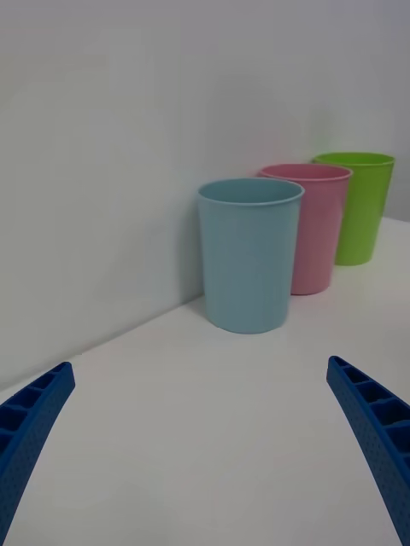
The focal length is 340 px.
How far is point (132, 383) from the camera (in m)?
0.477
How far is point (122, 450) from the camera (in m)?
0.385
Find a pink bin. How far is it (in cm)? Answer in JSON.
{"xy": [312, 227], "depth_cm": 58.7}
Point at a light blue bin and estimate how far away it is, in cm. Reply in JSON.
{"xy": [248, 253], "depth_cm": 48.8}
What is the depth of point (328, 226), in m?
0.598
